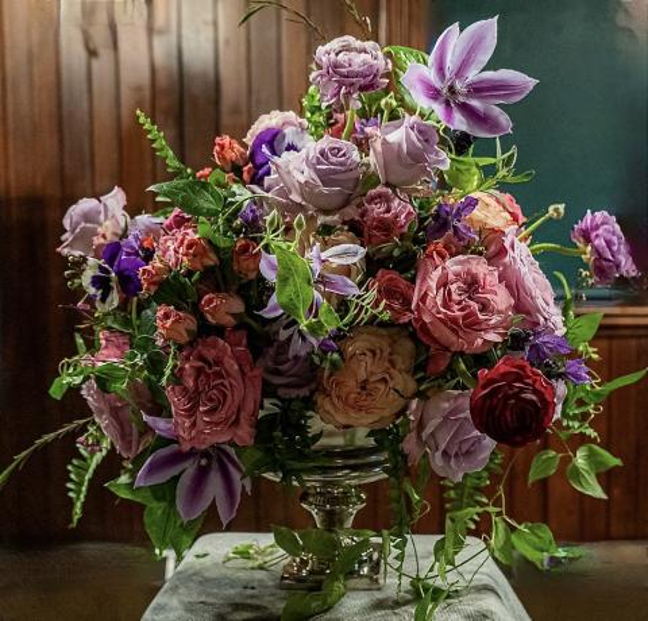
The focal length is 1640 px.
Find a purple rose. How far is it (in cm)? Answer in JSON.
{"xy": [447, 435], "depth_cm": 165.1}
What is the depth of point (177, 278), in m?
1.679
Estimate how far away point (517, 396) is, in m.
1.527
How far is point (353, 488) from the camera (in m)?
1.846
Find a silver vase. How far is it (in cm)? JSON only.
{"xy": [338, 512], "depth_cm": 184.6}
